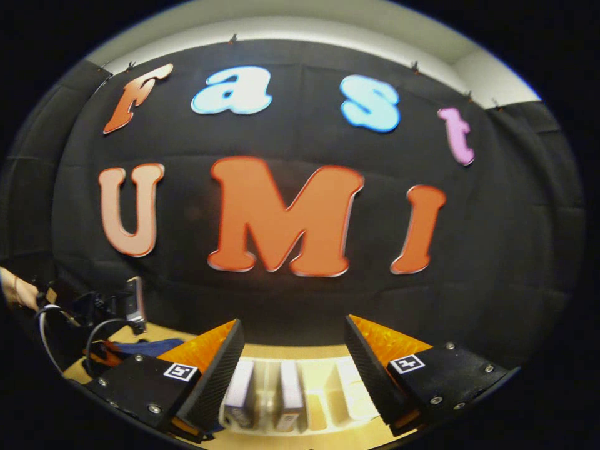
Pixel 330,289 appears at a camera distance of 20.9 inches.
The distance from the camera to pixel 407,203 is 20.0 inches.
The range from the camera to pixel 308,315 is 21.6 inches.
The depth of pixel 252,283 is 19.4 inches.
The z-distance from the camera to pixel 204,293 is 19.2 inches.
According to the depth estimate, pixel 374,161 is 18.5 inches from the camera.
